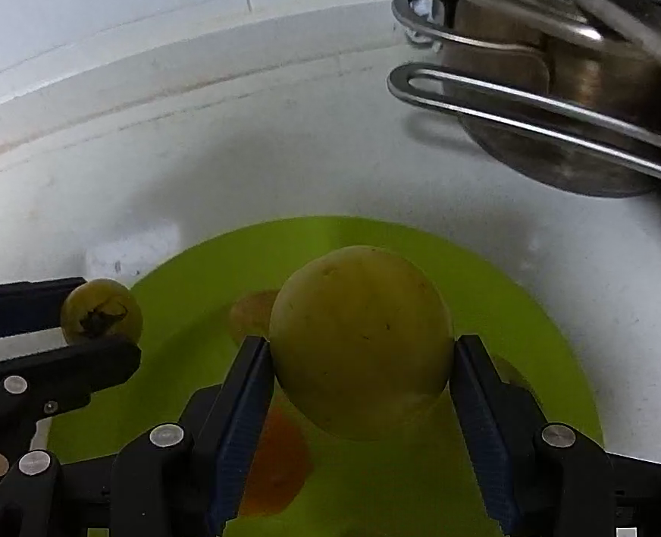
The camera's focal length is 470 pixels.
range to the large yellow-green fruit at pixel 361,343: 10.5 cm
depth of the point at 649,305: 19.8 cm
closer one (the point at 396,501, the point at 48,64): the point at 396,501
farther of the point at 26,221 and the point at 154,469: the point at 26,221
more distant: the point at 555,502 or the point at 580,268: the point at 580,268
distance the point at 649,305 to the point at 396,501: 15.8 cm
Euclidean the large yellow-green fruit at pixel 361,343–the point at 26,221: 27.2 cm
